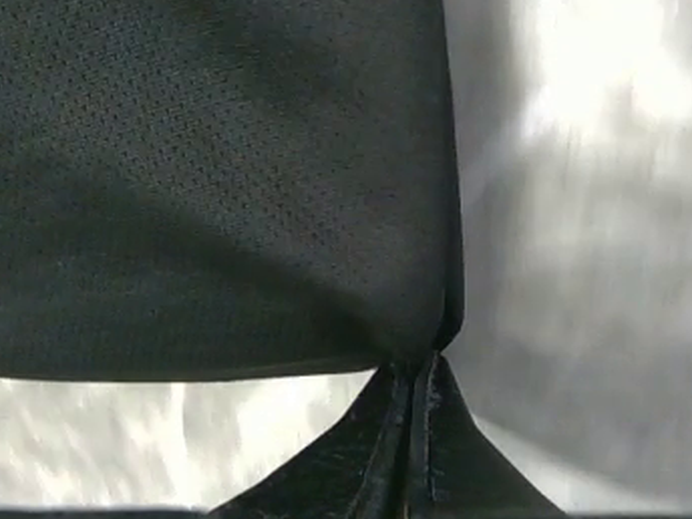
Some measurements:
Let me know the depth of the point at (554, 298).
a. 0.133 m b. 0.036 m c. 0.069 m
a.
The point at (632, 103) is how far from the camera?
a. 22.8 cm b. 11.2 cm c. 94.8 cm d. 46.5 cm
b.
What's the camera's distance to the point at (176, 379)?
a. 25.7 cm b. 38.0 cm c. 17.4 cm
c.
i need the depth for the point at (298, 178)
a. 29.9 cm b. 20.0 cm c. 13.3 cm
c.
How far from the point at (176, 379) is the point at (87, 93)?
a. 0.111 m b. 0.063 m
b.
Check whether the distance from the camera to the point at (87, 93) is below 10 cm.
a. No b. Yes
a.
